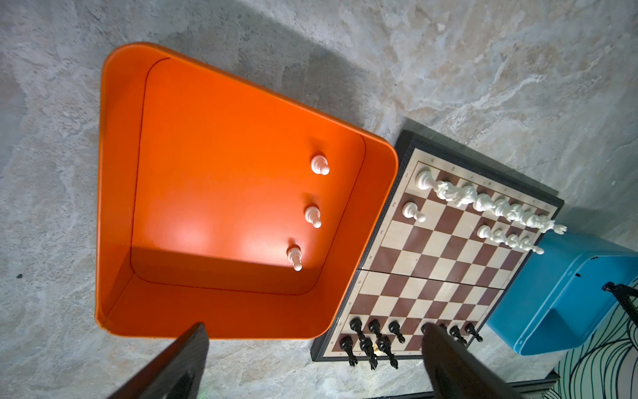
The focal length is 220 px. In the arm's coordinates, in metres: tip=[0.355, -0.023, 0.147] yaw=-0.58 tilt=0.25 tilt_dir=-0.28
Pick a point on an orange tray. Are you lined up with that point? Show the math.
Orange tray: at (209, 186)
Spot straight below the gripper: (278, 205)
Offset right in the image ≈ -0.057 m
Offset up in the image ≈ 0.023 m
Image right, in the arm's axes = (cos(yaw), sin(yaw)) = (cos(-0.58), sin(-0.58)) = (0.836, -0.548)
Image up, in the arm's axes = (-sin(yaw), cos(yaw)) = (0.548, 0.836)
Move = offset right · image right + offset up · image up = -0.057 · (0.836, -0.548) + 0.023 · (0.548, 0.836) = (-0.035, 0.050) m
Target = tip + move = (0.355, -0.023) + (-0.035, 0.050) = (0.320, 0.027) m
Distance to move = √((-0.035)² + 0.050²) = 0.061 m
Lined up (within 0.02 m)? 0.061 ≥ 0.02, so no
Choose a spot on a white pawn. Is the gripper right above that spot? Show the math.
White pawn: at (410, 209)
Spot straight below the gripper: (278, 205)
Offset right in the image ≈ 0.134 m
Offset up in the image ≈ -0.010 m
Image right, in the arm's axes = (cos(yaw), sin(yaw)) = (cos(-0.58), sin(-0.58)) = (0.836, -0.548)
Image up, in the arm's axes = (-sin(yaw), cos(yaw)) = (0.548, 0.836)
Move = offset right · image right + offset up · image up = 0.134 · (0.836, -0.548) + (-0.010) · (0.548, 0.836) = (0.107, -0.082) m
Target = tip + move = (0.355, -0.023) + (0.107, -0.082) = (0.462, -0.105) m
Distance to move = √(0.107² + (-0.082)²) = 0.135 m
Lined up (within 0.02 m)? 0.135 ≥ 0.02, so no
